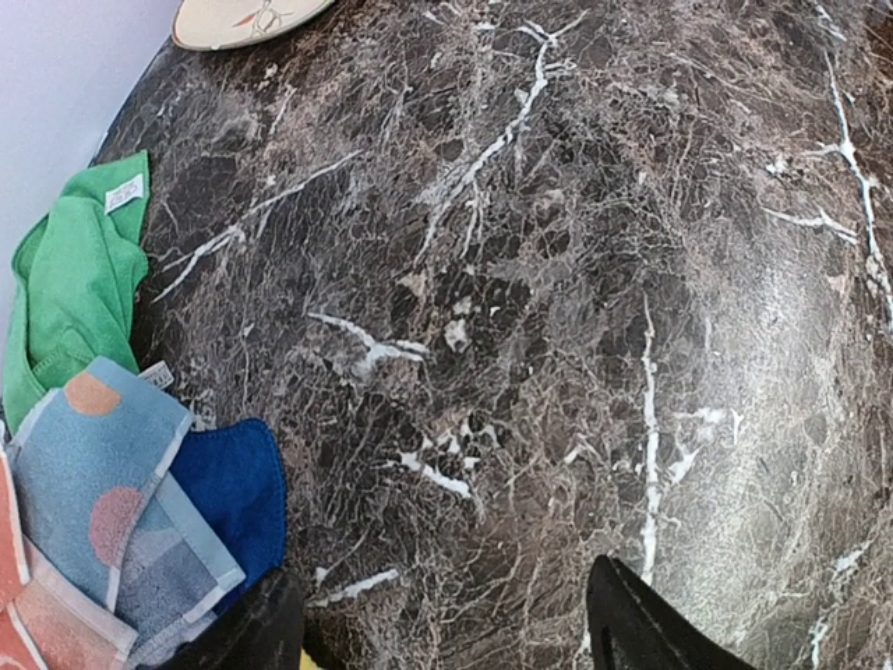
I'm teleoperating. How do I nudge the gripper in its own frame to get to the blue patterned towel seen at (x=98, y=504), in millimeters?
It's 184 millimeters left, 78 millimeters down and 85 millimeters forward in the gripper's frame.
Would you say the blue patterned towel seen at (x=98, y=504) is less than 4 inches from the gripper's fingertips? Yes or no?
no
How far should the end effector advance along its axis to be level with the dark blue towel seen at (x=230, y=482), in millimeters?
It's 119 millimeters.
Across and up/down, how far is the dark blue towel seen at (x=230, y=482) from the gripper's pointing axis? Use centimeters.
The sideways and vertical offset from the gripper's axis to the dark blue towel seen at (x=230, y=482) is 11.3 centimeters left and 7.9 centimeters down.
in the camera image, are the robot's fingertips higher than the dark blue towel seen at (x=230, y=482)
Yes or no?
No.
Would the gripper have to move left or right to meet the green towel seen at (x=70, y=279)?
Left.
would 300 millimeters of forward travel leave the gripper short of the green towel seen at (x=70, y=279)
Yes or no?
no
